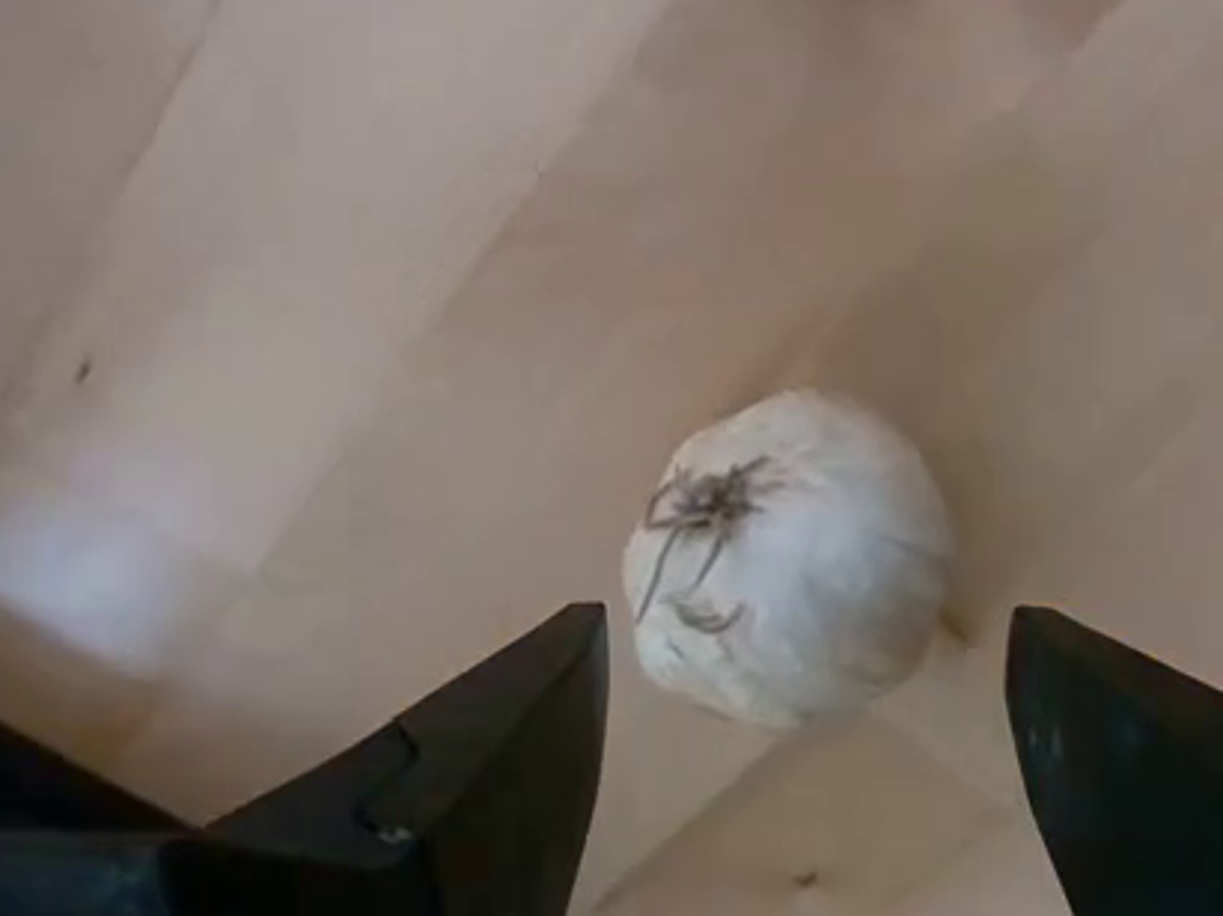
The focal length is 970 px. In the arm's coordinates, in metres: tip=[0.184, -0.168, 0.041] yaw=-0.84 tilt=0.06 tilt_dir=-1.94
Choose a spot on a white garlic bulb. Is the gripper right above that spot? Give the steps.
White garlic bulb: pixel (790, 542)
Spot straight below the gripper: (771, 612)
Gap right in the image ≈ 0.002 m
Gap up in the image ≈ 0.007 m
Image right, in the arm's axes = (cos(yaw), sin(yaw)) = (cos(-0.84), sin(-0.84)) = (0.667, -0.745)
Image up, in the arm's axes = (-sin(yaw), cos(yaw)) = (0.745, 0.667)
Move = gap right × image right + gap up × image up = 0.002 × (0.667, -0.745) + 0.007 × (0.745, 0.667) = (0.007, 0.003) m
Target = tip + move = (0.184, -0.168) + (0.007, 0.003) = (0.191, -0.165) m
Distance to move = √(0.007² + 0.003²) = 0.008 m
Lined up (within 0.02 m)? 0.008 < 0.02, so yes
